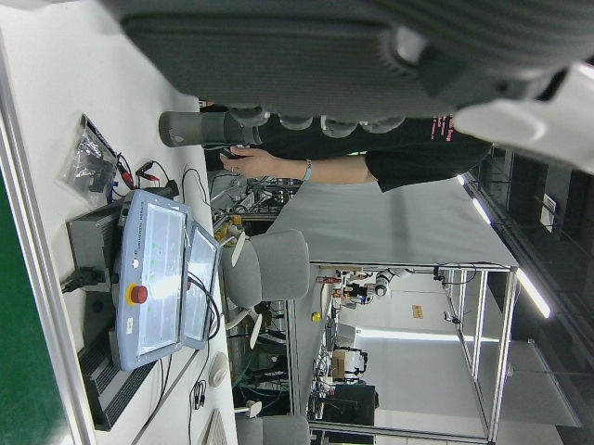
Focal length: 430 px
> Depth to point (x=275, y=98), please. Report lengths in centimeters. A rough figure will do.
10
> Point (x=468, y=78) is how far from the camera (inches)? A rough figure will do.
3
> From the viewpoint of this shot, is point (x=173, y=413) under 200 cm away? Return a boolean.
true
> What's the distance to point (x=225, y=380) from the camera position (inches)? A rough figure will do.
55
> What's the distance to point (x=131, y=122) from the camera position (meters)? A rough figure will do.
0.82
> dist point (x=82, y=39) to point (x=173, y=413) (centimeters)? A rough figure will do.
81
